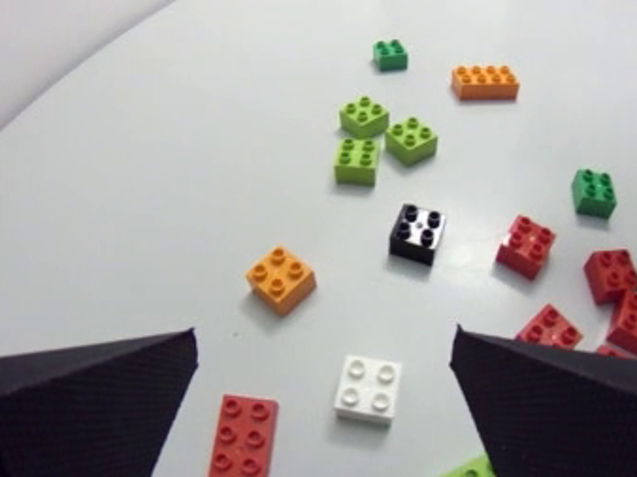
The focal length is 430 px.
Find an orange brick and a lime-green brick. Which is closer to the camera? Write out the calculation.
Orange brick: pixel (279, 278), depth ≈ 25.9 cm
Lime-green brick: pixel (364, 114), depth ≈ 35.3 cm
Compare the depths: 25.9 < 35.3
Closer: orange brick
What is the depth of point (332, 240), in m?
0.30
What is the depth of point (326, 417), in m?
0.22
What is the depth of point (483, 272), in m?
0.27
